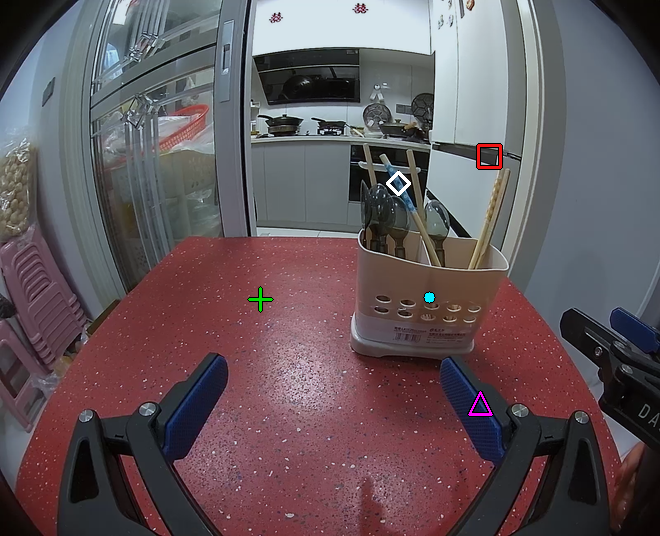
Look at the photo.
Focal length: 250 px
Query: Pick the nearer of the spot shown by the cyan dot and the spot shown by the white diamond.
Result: The spot shown by the cyan dot
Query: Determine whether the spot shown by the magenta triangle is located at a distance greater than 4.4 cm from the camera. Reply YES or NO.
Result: YES
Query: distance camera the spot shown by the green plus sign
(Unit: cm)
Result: 38.1 cm
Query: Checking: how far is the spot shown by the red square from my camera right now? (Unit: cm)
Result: 54.5 cm
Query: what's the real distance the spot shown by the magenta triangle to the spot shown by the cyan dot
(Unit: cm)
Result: 16.9 cm
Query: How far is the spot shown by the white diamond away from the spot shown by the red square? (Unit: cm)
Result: 50.6 cm
